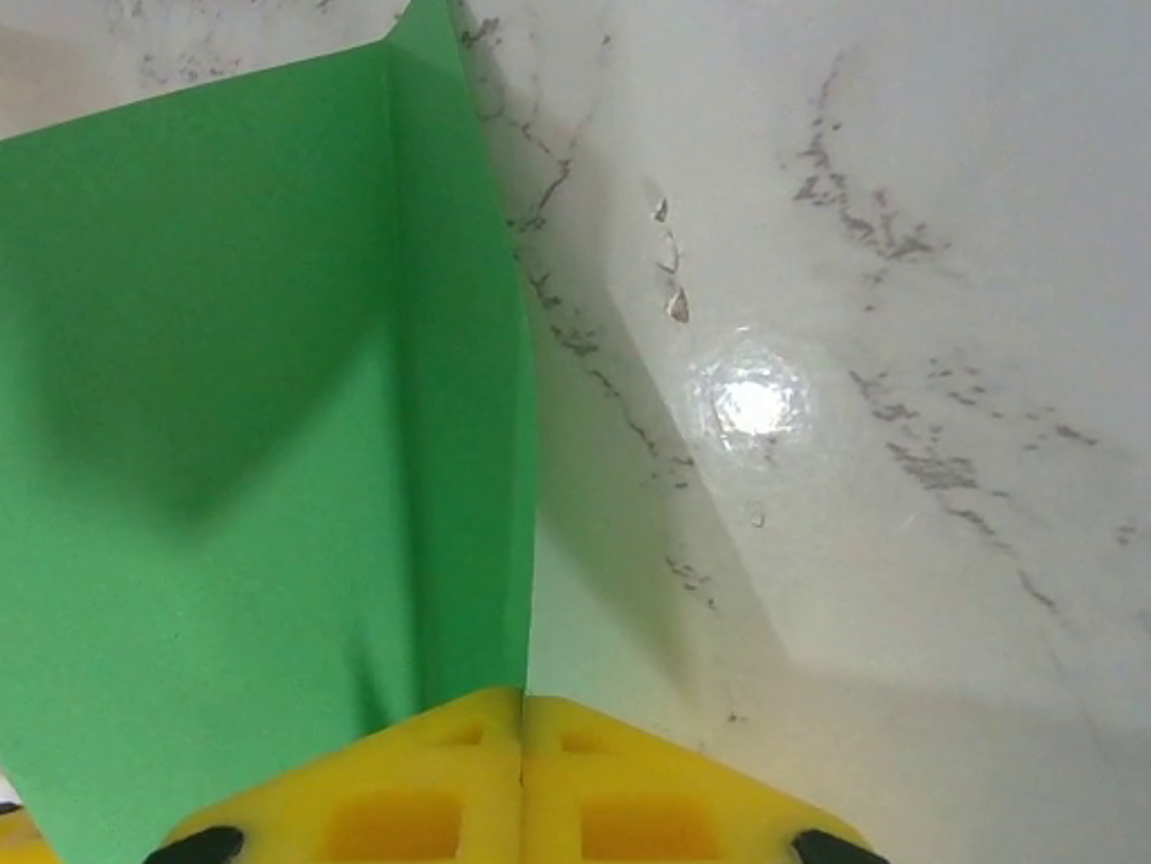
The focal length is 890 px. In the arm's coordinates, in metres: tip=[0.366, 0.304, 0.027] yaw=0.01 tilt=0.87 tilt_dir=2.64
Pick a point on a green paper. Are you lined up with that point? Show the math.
Green paper: at (167, 375)
Spot straight below the gripper: (597, 711)
Offset right in the image: about -0.036 m
Offset up in the image: about 0.038 m
Image right, in the arm's axes = (cos(yaw), sin(yaw)) = (cos(0.01), sin(0.01)) = (1.000, 0.010)
Image up, in the arm's axes = (-sin(yaw), cos(yaw)) = (-0.010, 1.000)
Move = offset right * image right + offset up * image up = -0.036 * (1.000, 0.010) + 0.038 * (-0.010, 1.000) = (-0.036, 0.038) m
New position = tip + move = (0.366, 0.304) + (-0.036, 0.038) = (0.330, 0.342) m
Length of the move = sqrt((-0.036)^2 + 0.038^2) = 0.052 m
Lined up (within 0.02 m)? 0.052 >= 0.02, so no
